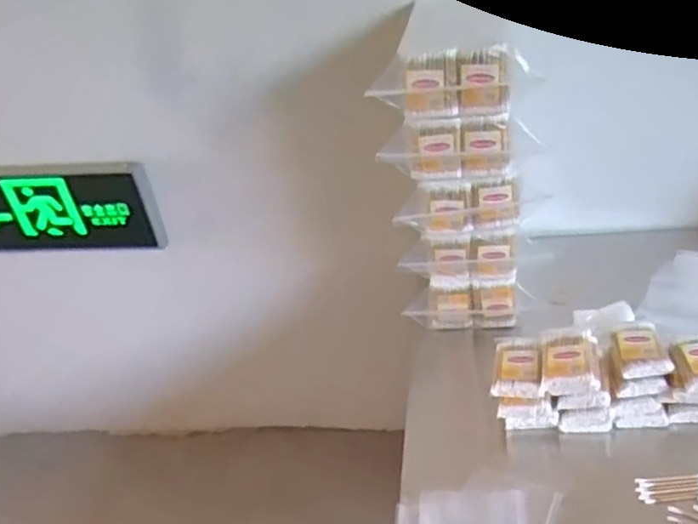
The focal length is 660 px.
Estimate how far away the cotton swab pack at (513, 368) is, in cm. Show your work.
Endpoints: (516, 338), (517, 399)
Real span ~ 6.9 cm
Apparent span = sqrt((517 - 516)**2 + (399 - 338)**2) = 61 px
Distance from the camera = focal length * real span / apparent span = 660 * 6.9 / 61 = 74.7 cm
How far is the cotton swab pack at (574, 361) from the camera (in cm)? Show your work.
Endpoints: (571, 326), (571, 395)
Real span ~ 7.6 cm
Apparent span = 395 - 326 = 69 px
Distance from the camera = focal length * real span / apparent span = 660 * 7.6 / 69 = 72.7 cm
